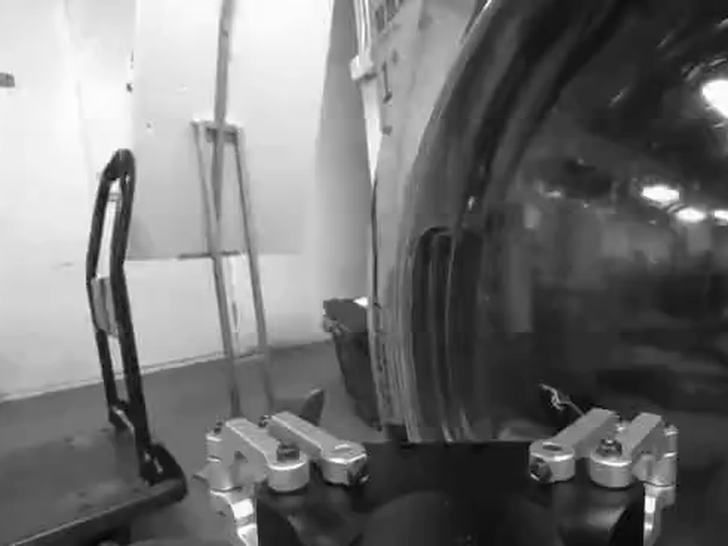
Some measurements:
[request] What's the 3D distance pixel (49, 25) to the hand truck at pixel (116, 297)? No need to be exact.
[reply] roughly 2.7 meters
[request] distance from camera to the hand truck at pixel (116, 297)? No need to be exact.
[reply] roughly 1.0 meters
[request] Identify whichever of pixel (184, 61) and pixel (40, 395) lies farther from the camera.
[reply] pixel (40, 395)
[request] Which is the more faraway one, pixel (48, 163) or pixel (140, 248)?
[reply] pixel (48, 163)
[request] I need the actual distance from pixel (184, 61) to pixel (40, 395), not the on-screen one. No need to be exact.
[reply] roughly 2.3 meters
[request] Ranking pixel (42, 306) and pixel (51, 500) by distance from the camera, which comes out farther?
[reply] pixel (42, 306)
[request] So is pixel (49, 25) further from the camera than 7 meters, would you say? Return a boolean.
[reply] false
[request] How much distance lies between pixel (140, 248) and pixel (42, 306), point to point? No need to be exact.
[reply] roughly 2.0 meters
